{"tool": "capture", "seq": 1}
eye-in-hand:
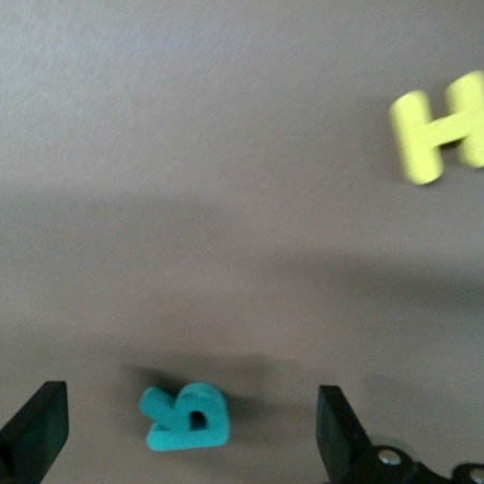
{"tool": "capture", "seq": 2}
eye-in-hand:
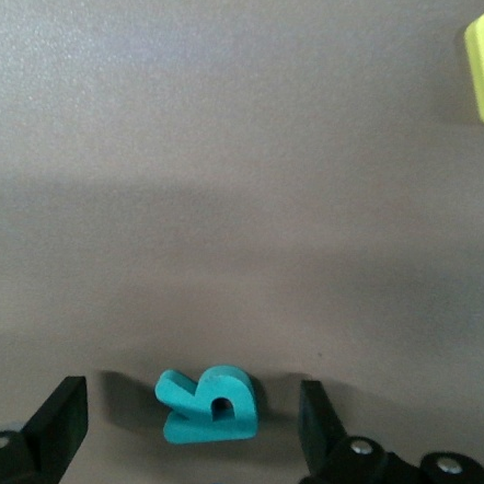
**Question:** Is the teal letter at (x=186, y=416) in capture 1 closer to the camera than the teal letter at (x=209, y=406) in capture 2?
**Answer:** nope

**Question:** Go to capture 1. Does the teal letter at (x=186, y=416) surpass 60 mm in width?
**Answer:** nope

